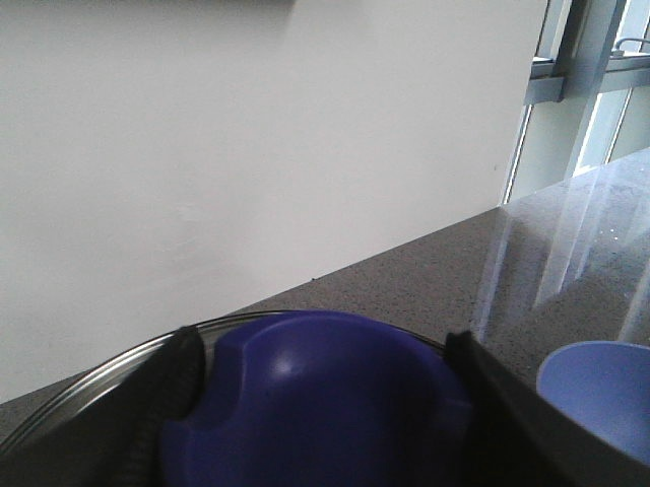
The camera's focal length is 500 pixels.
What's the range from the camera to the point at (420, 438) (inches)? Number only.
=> 3.7
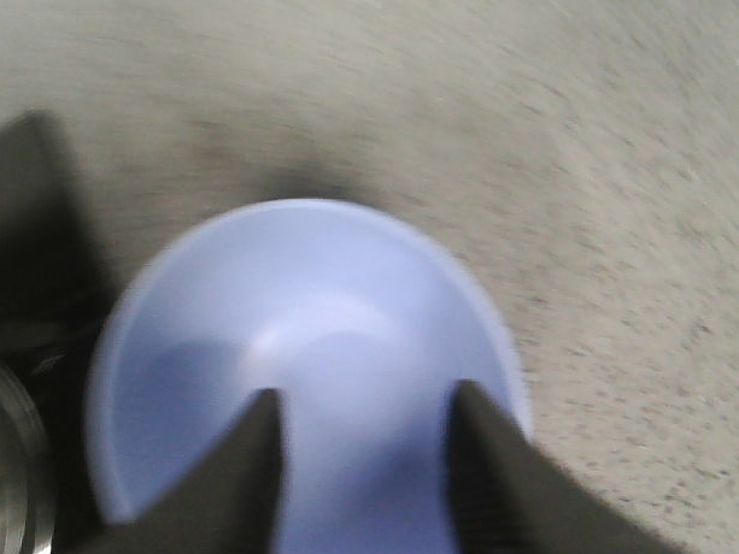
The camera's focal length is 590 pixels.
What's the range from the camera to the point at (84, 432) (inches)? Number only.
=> 11.5
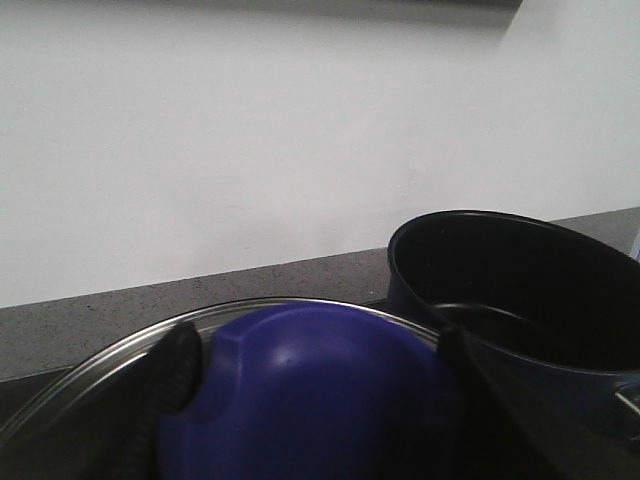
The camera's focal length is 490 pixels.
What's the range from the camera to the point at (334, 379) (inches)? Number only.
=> 4.0
